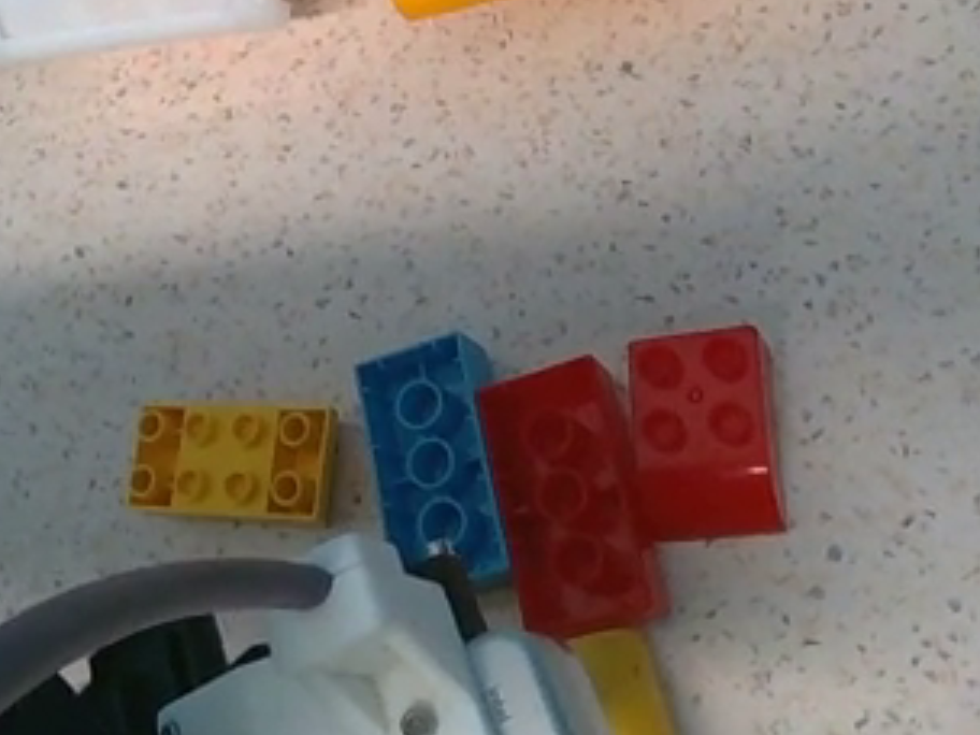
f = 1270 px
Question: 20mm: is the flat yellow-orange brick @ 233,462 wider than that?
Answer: Yep.

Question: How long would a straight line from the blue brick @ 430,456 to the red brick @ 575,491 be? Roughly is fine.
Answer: 40mm.

